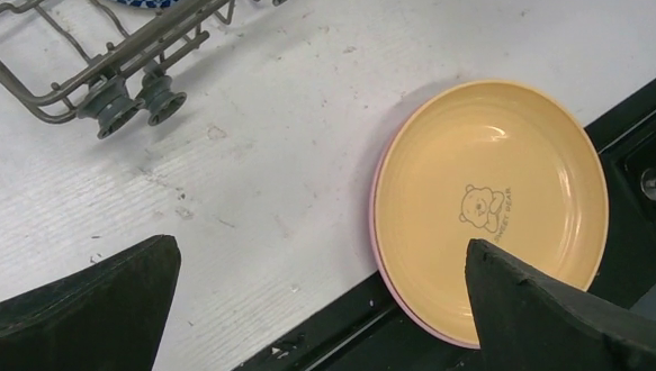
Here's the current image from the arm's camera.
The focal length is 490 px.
proximity winner the surface at (120, 232) vs the surface at (631, 24) - The surface at (120, 232)
proximity winner the surface at (598, 198) vs the surface at (571, 6) - The surface at (598, 198)
the surface at (234, 60) range from camera - 35.0 cm
the surface at (631, 24) / the surface at (120, 232) distance - 49.5 cm
